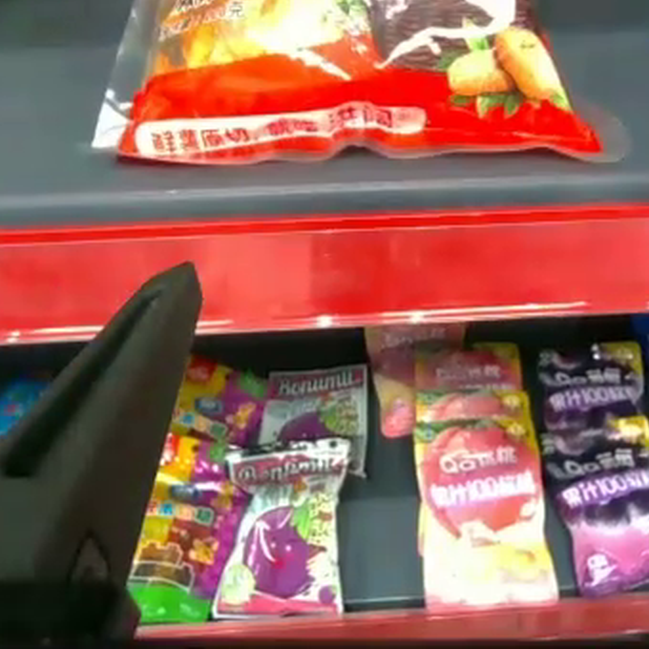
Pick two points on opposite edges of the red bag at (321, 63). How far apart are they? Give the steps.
Physical size ≈ 16.4 cm
Endpoints: (117, 63), (554, 63)
Size in the image = 554 - 117 = 437 px
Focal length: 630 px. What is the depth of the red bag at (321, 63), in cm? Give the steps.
Depth = focal length · physical size / size in the image = 630 · 16.4 / 437 = 23.6 cm
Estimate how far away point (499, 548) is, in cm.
53.3
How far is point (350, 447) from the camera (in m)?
0.575
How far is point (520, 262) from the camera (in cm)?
21.8
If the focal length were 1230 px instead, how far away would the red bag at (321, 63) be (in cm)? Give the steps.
Depth = focal length · physical size / size in the image = 1230 · 16.4 / 437 = 46.2 cm
